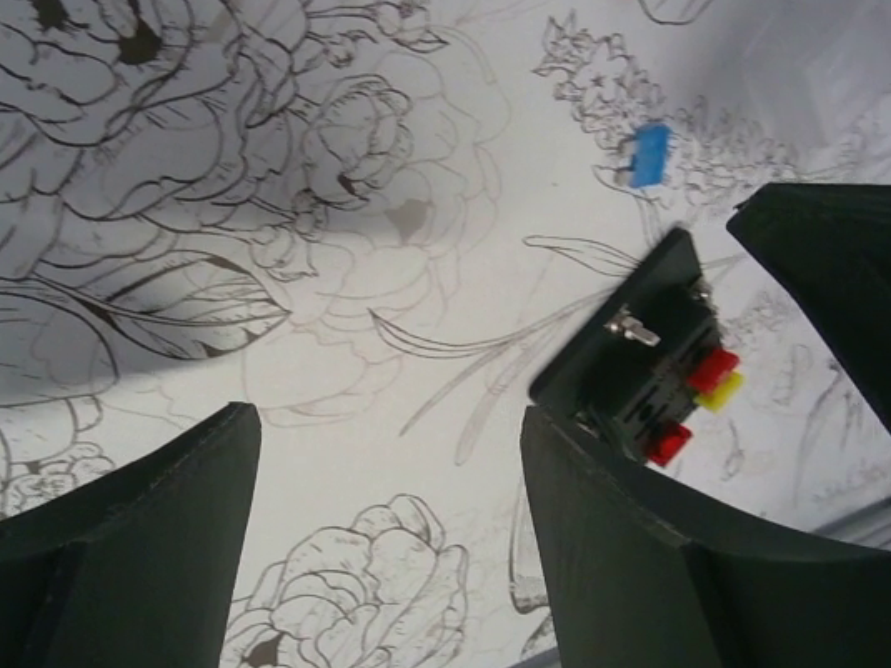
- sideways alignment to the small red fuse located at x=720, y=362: 13.1 cm right
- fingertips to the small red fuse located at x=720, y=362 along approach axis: 7.0 cm
